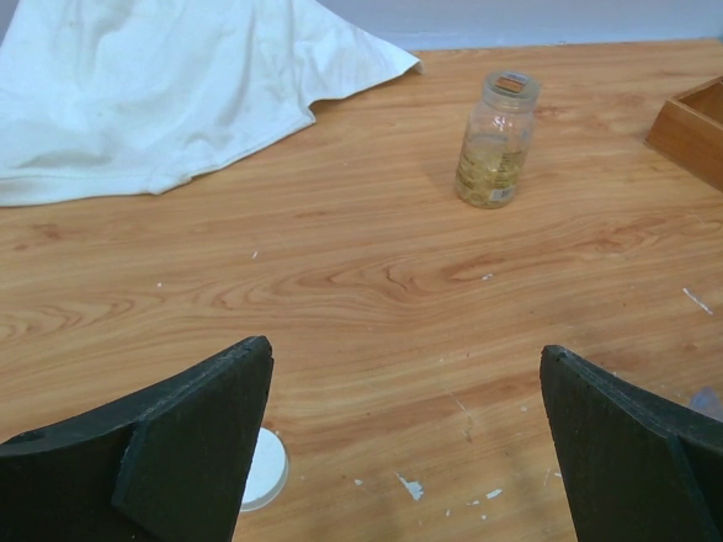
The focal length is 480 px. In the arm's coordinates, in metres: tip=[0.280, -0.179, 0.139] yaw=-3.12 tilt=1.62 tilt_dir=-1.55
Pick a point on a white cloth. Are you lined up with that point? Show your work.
White cloth: pixel (136, 91)
Where the gripper would land if it went straight down: (376, 498)
Gap right in the image: about -0.219 m
Gap up in the image: about 0.297 m
Image right, in the arm's axes = (cos(yaw), sin(yaw)) = (cos(-3.12), sin(-3.12)) = (-1.000, -0.022)
Image up, in the arm's axes = (-sin(yaw), cos(yaw)) = (0.022, -1.000)
Move = gap right * image right + gap up * image up = -0.219 * (-1.000, -0.022) + 0.297 * (0.022, -1.000) = (0.226, -0.292) m
Target = tip + move = (0.280, -0.179) + (0.226, -0.292) = (0.506, -0.471) m
Length of the move = sqrt(0.226^2 + (-0.292)^2) = 0.369 m
Lined up (within 0.02 m)? 0.369 >= 0.02, so no
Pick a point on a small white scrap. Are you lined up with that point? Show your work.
Small white scrap: pixel (685, 291)
Where the gripper would land if it went straight down: (376, 498)
Gap right in the image: about 0.220 m
Gap up in the image: about 0.157 m
Image right, in the arm's axes = (cos(yaw), sin(yaw)) = (cos(-3.12), sin(-3.12)) = (-1.000, -0.022)
Image up, in the arm's axes = (-sin(yaw), cos(yaw)) = (0.022, -1.000)
Move = gap right * image right + gap up * image up = 0.220 * (-1.000, -0.022) + 0.157 * (0.022, -1.000) = (-0.217, -0.162) m
Target = tip + move = (0.280, -0.179) + (-0.217, -0.162) = (0.063, -0.341) m
Length of the move = sqrt((-0.217)^2 + (-0.162)^2) = 0.271 m
Lined up (within 0.02 m)? 0.271 >= 0.02, so no
